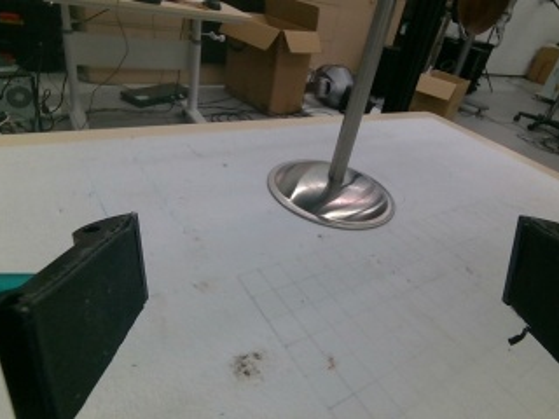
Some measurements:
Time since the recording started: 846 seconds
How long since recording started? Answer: It has been 846 seconds since the recording started.
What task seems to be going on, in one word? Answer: Reaching
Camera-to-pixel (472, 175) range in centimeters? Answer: It's 56.6 cm away.
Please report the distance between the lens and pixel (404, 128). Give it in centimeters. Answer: Roughly 70.2 cm.
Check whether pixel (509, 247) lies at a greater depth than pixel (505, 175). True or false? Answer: False
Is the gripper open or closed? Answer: The gripper is open.
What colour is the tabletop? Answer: White with faint grid lines
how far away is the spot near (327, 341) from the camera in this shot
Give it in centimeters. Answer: 26.4 cm, roughly.
